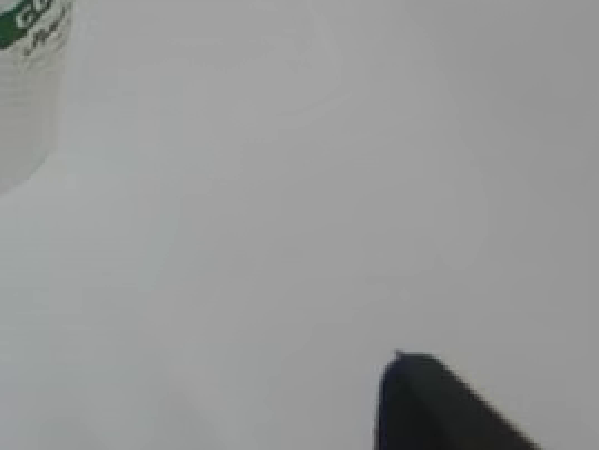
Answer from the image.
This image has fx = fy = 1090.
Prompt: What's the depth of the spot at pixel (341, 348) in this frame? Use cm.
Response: 23.0 cm

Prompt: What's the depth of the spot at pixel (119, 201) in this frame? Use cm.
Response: 24.4 cm

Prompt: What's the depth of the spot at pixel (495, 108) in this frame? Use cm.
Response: 28.4 cm

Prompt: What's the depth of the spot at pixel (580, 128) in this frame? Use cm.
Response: 28.4 cm

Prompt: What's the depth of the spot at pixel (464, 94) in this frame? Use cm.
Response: 28.6 cm

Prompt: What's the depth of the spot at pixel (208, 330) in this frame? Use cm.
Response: 22.7 cm

